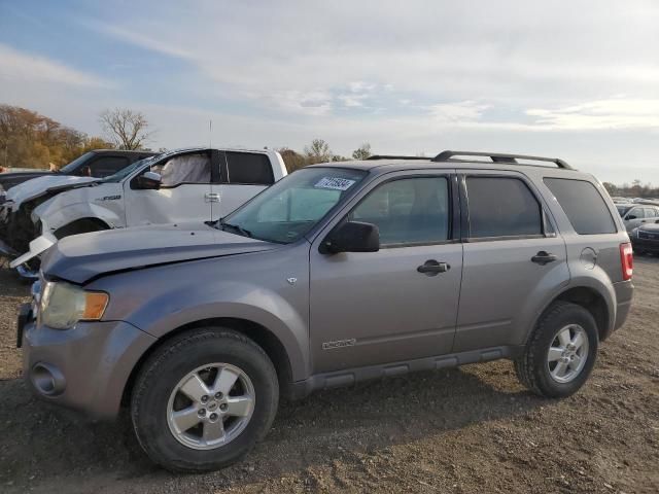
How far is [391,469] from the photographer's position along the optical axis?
318cm

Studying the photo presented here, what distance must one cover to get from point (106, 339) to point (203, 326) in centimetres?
51

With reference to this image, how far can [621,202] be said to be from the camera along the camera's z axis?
2552 centimetres

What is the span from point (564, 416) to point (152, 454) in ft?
9.83

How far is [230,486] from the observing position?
2.95 meters

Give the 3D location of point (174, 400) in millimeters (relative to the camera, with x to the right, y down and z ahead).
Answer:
(-852, 847, 2918)

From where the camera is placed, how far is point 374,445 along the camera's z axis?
3.46 meters

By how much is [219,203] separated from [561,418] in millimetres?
5429

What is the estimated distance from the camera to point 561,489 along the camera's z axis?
10.2 ft

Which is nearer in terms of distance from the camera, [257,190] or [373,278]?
[373,278]

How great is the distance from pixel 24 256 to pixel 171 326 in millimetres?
2739

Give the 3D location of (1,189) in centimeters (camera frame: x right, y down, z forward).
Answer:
(-717, -125, 1160)

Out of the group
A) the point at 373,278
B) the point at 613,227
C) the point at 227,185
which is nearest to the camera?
the point at 373,278

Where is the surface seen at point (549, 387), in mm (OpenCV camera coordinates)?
(1742, 1113, 4203)

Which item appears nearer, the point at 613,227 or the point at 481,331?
the point at 481,331

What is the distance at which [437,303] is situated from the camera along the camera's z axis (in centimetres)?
364

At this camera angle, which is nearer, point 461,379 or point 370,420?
point 370,420

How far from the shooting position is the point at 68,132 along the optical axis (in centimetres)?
7306

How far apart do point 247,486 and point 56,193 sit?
5.52m

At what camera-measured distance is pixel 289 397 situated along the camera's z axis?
330cm

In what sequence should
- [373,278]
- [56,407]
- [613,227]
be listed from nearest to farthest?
1. [56,407]
2. [373,278]
3. [613,227]

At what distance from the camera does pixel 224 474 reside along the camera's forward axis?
3.04 meters

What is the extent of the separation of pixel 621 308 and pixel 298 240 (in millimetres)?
3031
